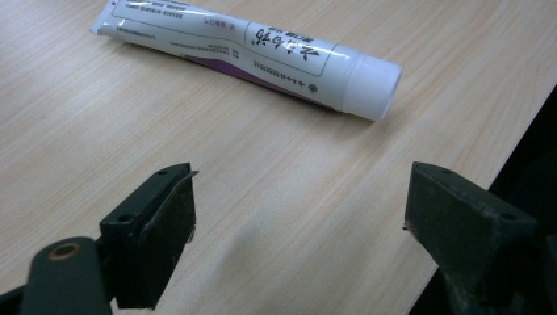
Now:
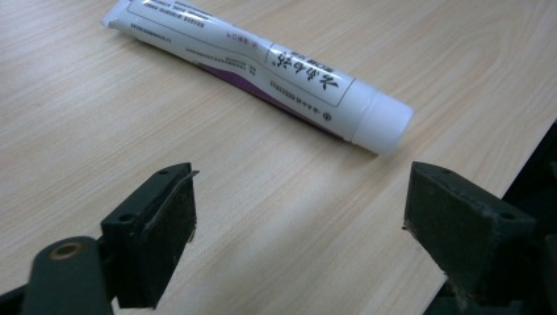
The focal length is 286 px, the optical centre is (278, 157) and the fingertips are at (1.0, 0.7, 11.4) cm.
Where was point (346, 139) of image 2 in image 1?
[336, 109]
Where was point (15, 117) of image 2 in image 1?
[23, 131]
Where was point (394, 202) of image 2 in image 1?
[394, 168]
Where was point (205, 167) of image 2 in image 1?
[200, 155]
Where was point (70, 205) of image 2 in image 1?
[78, 206]
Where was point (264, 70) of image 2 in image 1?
[246, 51]
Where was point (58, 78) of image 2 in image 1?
[58, 89]
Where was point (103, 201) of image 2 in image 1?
[107, 199]
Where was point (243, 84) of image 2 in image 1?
[230, 69]
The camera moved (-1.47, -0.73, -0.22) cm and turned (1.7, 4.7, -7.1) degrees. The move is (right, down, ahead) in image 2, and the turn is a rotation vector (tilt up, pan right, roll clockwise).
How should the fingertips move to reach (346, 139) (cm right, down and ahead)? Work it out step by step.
Same point in image 1: (336, 109)
Lens distortion: small
Without the rotation = (336, 109) rotated by (-1.7, -4.7, 7.1) degrees = (317, 124)
Parallax in x = 317 - 346 = -29 px
Pixels from centre = 317 - 278 = 39 px
Depth = (focal length × move right - pixels from centre × move ahead) / parallax = (286 × (-1.47) - 39 × (-0.22)) / (-29) = (-420.42 - (-8.58)) / (-29) = -411.84 / (-29) = 14.2 cm
Right of the camera = (x - centre x) × depth / focal length = (346 - 278) × 14.2 / 286 = 3.4 cm
Down from the camera = (y - centre y) × depth / focal length = (139 - 157) × 14.2 / 286 = -0.9 cm
Offset = (right, down, depth) - fingertips = (3.4, -0.9, 14.2) - (1.0, 0.7, 11.4) = (2.4, -1.6, 2.8) cm
Between the fingers? no
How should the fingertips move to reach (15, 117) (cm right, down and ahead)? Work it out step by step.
Same point in image 1: (23, 131)
Lens distortion: small
Without the rotation = (23, 131) rotated by (-1.7, -4.7, 7.1) degrees = (-16, 103)
Parallax in x = -16 - 15 = -31 px
Pixels from centre = -16 - 278 = -294 px
Depth = (focal length × move right - pixels from centre × move ahead) / parallax = (286 × (-1.47) - (-294) × (-0.22)) / (-31) = (-420.42 - 64.68) / (-31) = -485.1 / (-31) = 15.6 cm
Right of the camera ≈ -14.5 cm
Down from the camera ≈ -2.2 cm
Offset = (right, down, depth) - fingertips = (-14.5, -2.2, 15.6) - (1.0, 0.7, 11.4) = (-15.5, -2.9, 4.2) cm
Between the fingers? no
